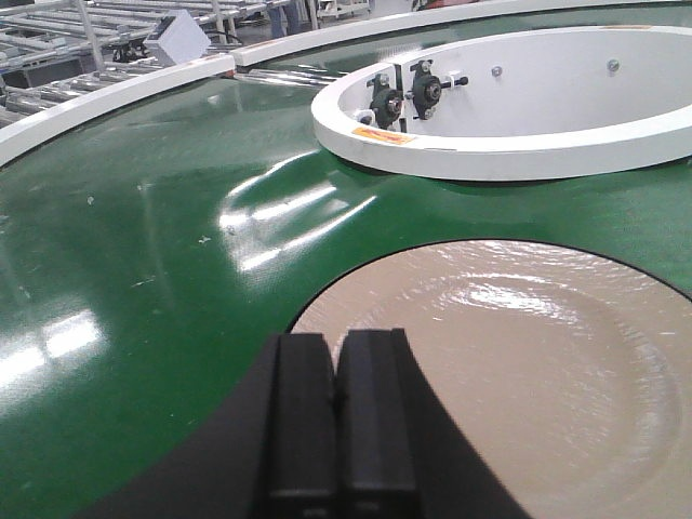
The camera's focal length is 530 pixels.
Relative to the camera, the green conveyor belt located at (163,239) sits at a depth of 53.3 centimetres.
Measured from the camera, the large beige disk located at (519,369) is 28.0 centimetres away.
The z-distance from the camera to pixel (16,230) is 61.1 centimetres.
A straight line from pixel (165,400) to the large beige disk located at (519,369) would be 20.9 centimetres long.
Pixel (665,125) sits 49.5 centimetres from the camera.
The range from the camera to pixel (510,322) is 30.5 centimetres.
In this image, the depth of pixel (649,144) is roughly 48.7 centimetres.
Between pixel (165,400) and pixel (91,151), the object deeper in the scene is pixel (91,151).
